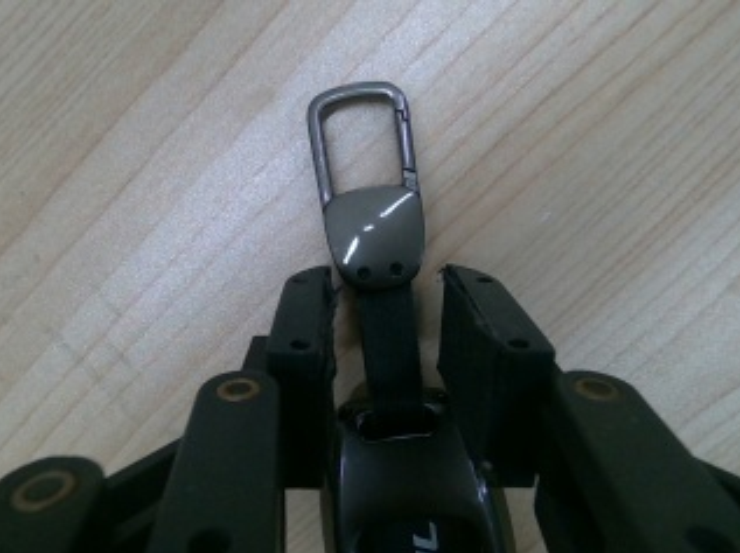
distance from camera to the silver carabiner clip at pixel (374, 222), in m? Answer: The camera is 0.090m from the silver carabiner clip at pixel (374, 222).
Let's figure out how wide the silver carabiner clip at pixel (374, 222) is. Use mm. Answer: Approximately 21mm.
